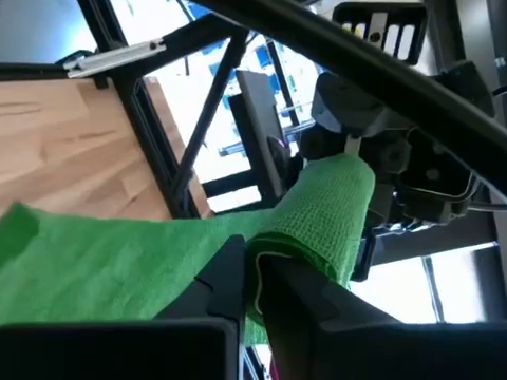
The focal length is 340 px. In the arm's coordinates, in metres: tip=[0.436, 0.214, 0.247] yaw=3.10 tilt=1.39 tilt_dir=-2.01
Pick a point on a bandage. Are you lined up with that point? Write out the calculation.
Bandage: pixel (270, 251)
Spot straight below the gripper: (255, 248)
Offset right in the image ≈ -0.012 m (measured in the arm's xy plane; from this camera angle, the point appears right of the landing spot)
Offset up in the image ≈ -0.010 m
Image right, in the arm's axes = (cos(yaw), sin(yaw)) = (cos(3.10), sin(3.10)) = (-0.999, 0.042)
Image up, in the arm's axes = (-sin(yaw), cos(yaw)) = (-0.042, -0.999)
Move = offset right · image right + offset up · image up = -0.012 · (-0.999, 0.042) + (-0.010) · (-0.042, -0.999) = (0.012, 0.009) m
Target = tip + move = (0.436, 0.214) + (0.012, 0.009) = (0.448, 0.223) m
Distance to move = √(0.012² + 0.009²) = 0.015 m
Lined up (within 0.02 m)? 0.015 < 0.02, so yes
